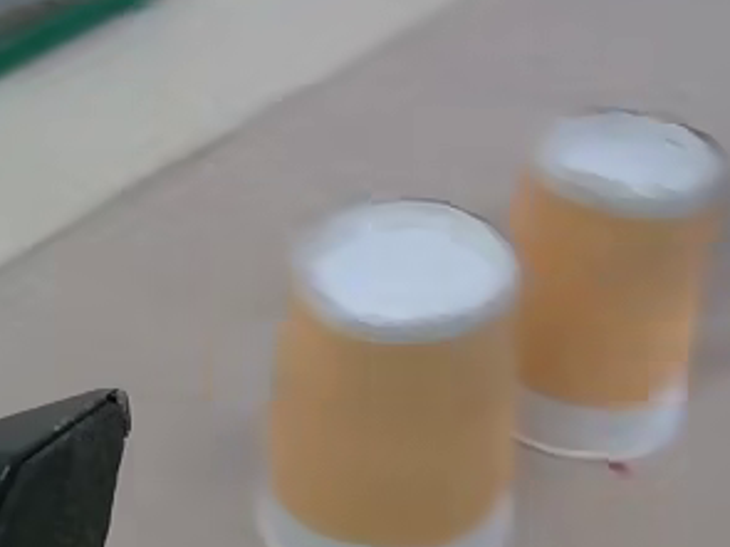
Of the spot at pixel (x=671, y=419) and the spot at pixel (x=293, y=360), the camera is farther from the spot at pixel (x=671, y=419).
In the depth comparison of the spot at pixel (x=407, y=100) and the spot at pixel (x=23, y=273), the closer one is the spot at pixel (x=23, y=273).
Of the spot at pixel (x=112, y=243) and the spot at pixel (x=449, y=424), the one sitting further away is the spot at pixel (x=112, y=243).
